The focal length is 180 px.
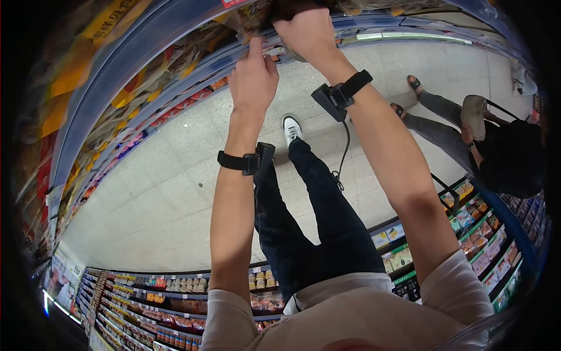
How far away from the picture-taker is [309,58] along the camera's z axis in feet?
0.74

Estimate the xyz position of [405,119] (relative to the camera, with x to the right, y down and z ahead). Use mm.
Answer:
(825, -370, 974)

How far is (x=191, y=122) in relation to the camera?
1014 millimetres

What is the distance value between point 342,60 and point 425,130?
1.01 meters

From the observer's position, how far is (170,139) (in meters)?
1.03

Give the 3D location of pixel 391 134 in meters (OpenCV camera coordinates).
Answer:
(0.144, -0.053, 0.206)

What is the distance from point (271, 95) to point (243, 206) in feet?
0.63

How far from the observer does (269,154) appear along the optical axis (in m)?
0.33

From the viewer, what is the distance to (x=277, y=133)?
45.11 inches

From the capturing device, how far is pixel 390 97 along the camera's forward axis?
994mm

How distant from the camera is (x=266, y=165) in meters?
0.34

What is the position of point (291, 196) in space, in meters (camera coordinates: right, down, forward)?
(0.057, 0.174, 1.390)

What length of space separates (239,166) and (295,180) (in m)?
1.05

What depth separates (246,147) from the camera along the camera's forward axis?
0.918 feet

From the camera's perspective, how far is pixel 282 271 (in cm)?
51.6

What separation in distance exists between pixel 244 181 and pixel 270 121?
0.84 m

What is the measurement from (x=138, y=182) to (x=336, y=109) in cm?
162.1

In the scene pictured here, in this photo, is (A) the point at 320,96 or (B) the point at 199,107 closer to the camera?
(A) the point at 320,96

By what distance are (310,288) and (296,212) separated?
1.07 metres
